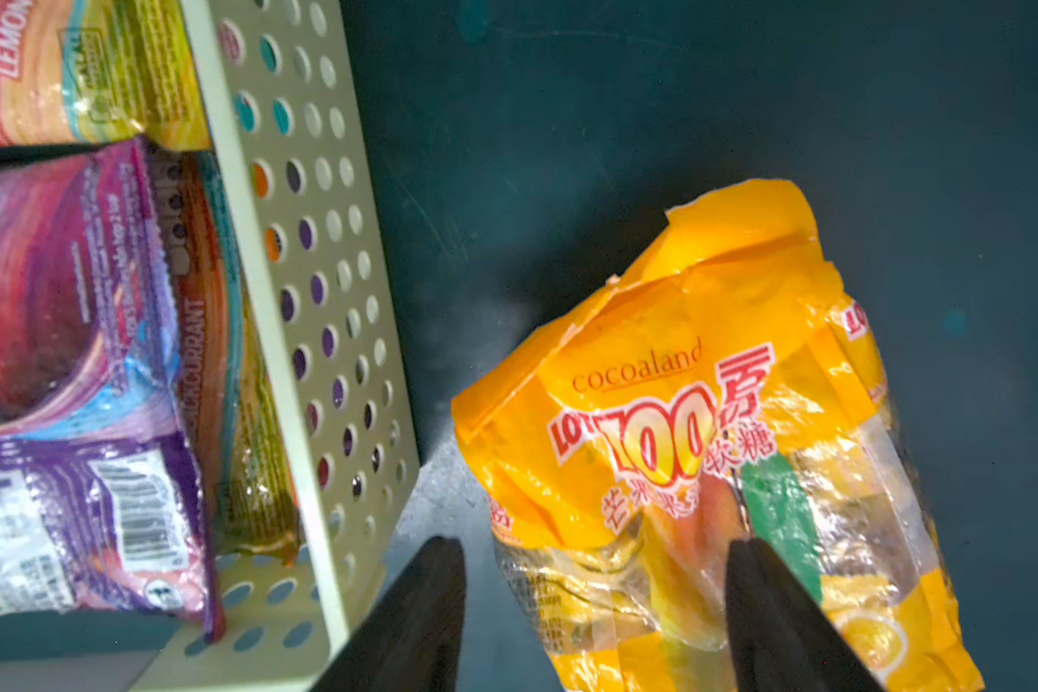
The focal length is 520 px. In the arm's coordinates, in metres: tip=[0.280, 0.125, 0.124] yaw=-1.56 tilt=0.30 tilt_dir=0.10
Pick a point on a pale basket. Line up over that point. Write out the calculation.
Pale basket: at (276, 86)
Going straight down, the gripper lands at: (592, 420)
Error right in the picture ≈ -0.083 m
Error up in the picture ≈ 0.089 m
Picture right, in the arm's axes = (cos(yaw), sin(yaw)) = (cos(-1.56), sin(-1.56)) = (0.011, -1.000)
Picture up, in the arm's axes = (-sin(yaw), cos(yaw)) = (1.000, 0.011)
Move = error right × picture right + error up × picture up = -0.083 × (0.011, -1.000) + 0.089 × (1.000, 0.011) = (0.088, 0.084) m
Target = tip + move = (0.280, 0.125) + (0.088, 0.084) = (0.368, 0.209) m
Distance to move = √(0.088² + 0.084²) = 0.122 m
Already lined up (within 0.02 m)? 0.122 ≥ 0.02, so no
